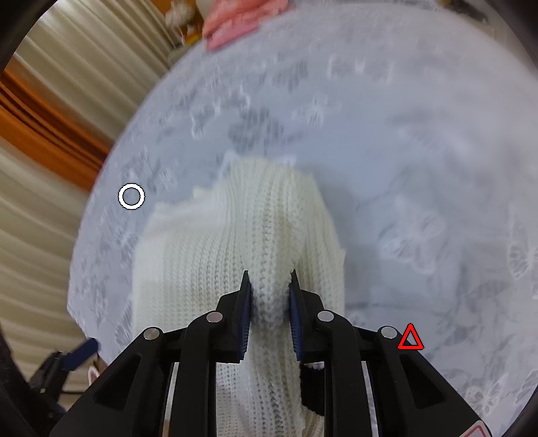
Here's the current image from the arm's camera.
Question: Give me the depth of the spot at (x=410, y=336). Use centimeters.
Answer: 14

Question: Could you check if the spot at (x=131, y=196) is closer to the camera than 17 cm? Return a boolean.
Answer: False

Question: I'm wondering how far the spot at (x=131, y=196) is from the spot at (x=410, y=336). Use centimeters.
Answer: 52

